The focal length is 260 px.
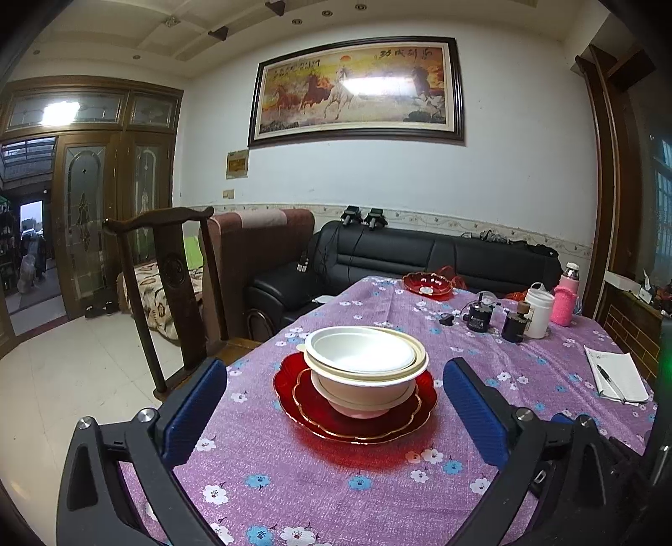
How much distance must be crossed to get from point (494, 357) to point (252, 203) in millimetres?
2411

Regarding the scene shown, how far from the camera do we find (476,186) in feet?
5.14

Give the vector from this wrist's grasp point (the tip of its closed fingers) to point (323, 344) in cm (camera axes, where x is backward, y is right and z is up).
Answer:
(-20.6, -1.5, -4.6)

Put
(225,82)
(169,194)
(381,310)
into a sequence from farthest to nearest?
1. (169,194)
2. (225,82)
3. (381,310)

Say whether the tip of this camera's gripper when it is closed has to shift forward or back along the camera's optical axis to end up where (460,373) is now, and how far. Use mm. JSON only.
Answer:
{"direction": "back", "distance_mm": 37}

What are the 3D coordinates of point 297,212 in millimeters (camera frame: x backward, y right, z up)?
(-1910, -291, 541)

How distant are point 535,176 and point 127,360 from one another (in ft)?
10.68

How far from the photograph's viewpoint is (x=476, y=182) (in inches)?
61.45

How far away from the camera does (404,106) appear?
5.204 feet

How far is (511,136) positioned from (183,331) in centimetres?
225.7

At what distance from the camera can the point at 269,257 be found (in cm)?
164.3

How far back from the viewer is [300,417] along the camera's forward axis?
9.91 inches

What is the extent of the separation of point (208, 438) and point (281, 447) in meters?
0.09

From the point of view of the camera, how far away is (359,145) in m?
1.83

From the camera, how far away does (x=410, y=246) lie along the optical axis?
1.63 metres

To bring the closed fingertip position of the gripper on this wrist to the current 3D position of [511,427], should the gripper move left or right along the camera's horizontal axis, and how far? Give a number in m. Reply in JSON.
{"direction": "right", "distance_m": 0.057}

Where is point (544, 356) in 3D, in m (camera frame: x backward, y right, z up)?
(-0.399, 0.446, -0.156)

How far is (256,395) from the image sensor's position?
31.6 centimetres

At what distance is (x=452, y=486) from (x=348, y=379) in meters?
0.17

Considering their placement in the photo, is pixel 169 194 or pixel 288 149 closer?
pixel 288 149

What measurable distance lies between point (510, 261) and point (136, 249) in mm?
3684

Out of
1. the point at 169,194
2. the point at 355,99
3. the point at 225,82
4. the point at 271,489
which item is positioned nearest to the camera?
the point at 271,489

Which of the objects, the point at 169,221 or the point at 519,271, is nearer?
the point at 169,221

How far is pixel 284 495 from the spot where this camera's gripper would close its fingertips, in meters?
0.18

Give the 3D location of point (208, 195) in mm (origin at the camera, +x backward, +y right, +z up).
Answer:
(-2570, -1444, 1003)

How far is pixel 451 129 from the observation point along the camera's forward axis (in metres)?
1.51

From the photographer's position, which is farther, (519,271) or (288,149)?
(288,149)
